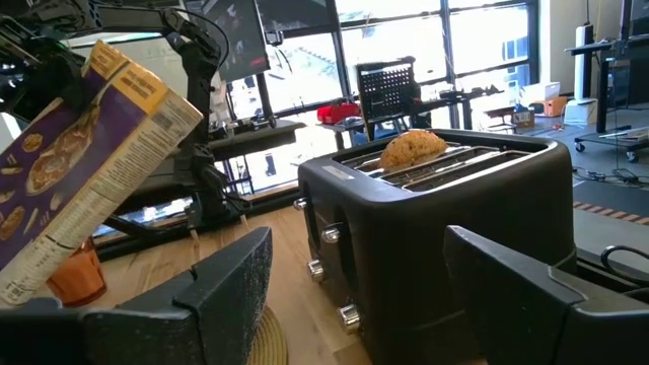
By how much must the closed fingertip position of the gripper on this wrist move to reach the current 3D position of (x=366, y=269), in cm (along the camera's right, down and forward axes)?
(1.8, 5.0, 15.5)

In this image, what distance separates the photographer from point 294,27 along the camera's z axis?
3.427 metres

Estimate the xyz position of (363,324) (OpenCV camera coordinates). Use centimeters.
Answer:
(3.0, 13.2, 30.7)

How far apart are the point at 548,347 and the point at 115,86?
1.470 ft

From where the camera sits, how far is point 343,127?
2.739 meters

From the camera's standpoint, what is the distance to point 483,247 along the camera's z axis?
3.41 inches

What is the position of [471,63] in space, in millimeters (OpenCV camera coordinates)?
(1785, -1530, 4185)

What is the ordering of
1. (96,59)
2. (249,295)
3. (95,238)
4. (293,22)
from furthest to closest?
(293,22) → (95,238) → (96,59) → (249,295)

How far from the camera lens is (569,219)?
295 millimetres

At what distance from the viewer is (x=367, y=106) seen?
2506 millimetres

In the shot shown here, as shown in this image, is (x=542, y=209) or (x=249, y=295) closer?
(x=249, y=295)

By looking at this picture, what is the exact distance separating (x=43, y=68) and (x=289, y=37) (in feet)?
10.877

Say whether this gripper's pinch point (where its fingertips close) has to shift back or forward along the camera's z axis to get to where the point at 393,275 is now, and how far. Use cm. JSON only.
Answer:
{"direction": "forward", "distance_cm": 13.9}

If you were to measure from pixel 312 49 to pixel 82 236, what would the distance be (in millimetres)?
3524

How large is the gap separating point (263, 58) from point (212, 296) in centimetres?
109.3

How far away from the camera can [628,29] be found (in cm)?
331.9

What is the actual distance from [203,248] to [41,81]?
0.356 m

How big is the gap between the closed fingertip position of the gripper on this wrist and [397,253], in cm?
14.3

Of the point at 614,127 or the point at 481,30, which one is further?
the point at 481,30

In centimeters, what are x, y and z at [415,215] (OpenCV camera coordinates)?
(6.0, 2.3, 23.6)

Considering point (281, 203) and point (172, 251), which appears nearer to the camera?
point (172, 251)

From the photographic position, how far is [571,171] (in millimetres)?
290

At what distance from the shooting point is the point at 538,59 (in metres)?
4.495

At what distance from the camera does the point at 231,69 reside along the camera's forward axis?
4.208ft

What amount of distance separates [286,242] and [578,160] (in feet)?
11.271

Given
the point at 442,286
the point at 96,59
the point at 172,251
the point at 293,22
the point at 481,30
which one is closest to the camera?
the point at 442,286

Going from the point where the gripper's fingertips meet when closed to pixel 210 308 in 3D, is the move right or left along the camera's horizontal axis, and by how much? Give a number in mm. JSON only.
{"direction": "left", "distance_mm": 33}
